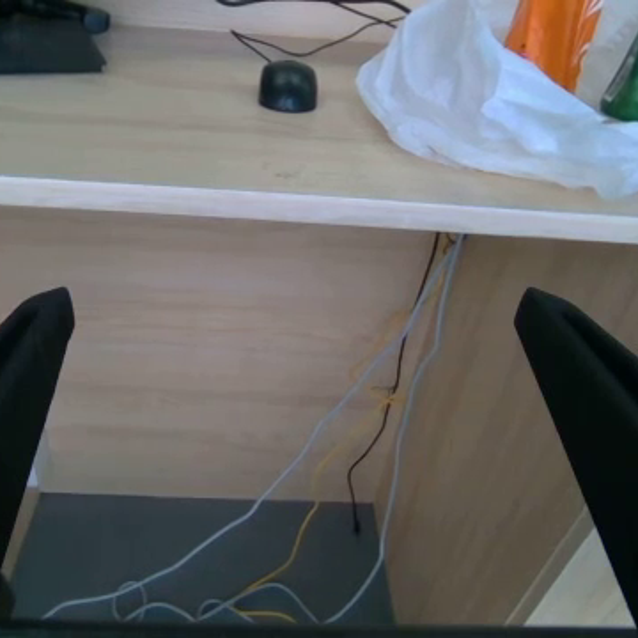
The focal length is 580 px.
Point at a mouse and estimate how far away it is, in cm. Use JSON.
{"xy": [289, 89], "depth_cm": 48.8}
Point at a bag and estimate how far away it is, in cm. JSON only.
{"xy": [466, 105], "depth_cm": 37.2}
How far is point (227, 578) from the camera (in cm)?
115.4
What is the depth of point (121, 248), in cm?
90.9
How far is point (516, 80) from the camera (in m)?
0.329
